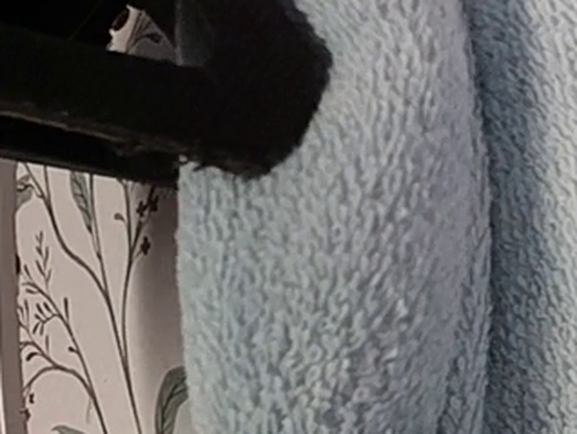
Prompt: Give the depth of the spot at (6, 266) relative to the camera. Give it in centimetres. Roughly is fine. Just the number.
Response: 21

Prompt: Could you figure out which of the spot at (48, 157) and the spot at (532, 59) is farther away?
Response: spot at (48, 157)

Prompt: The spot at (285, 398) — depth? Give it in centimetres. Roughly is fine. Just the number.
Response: 7

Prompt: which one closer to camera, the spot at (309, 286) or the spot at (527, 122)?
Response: spot at (309, 286)

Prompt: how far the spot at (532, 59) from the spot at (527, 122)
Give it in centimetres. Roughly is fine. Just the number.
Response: 1

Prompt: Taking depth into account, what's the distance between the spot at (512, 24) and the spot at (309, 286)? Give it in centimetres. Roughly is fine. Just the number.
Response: 6

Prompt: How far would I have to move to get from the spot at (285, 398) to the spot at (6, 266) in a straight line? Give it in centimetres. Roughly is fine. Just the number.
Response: 18

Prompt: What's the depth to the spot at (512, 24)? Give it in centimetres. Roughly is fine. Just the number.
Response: 10

